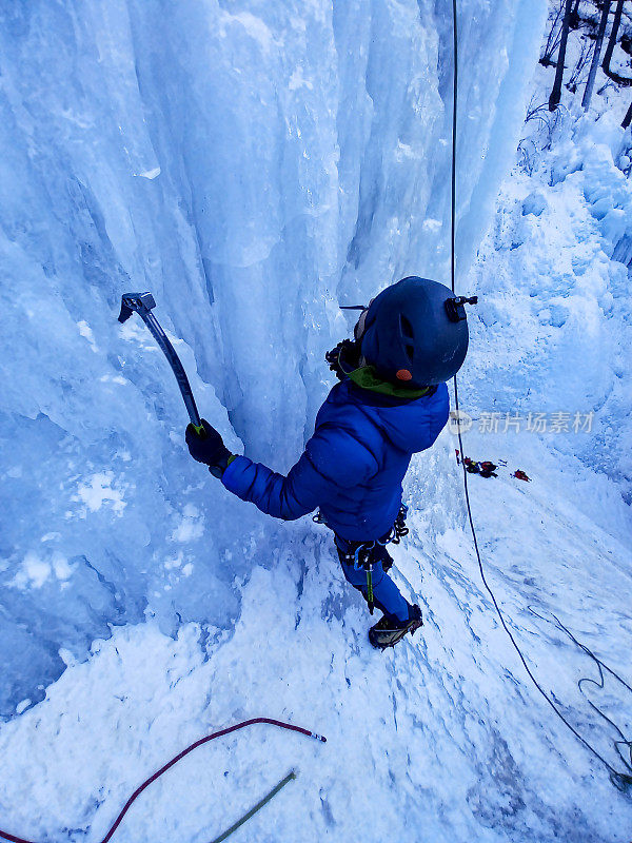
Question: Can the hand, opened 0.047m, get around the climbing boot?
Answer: no

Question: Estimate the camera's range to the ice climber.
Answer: 1.43m

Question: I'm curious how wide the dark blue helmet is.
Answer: 0.27m

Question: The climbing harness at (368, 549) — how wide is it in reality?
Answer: 0.31m

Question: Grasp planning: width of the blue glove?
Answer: 0.10m

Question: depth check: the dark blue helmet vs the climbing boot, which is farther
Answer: the climbing boot

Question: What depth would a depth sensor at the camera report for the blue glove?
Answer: 1.57m

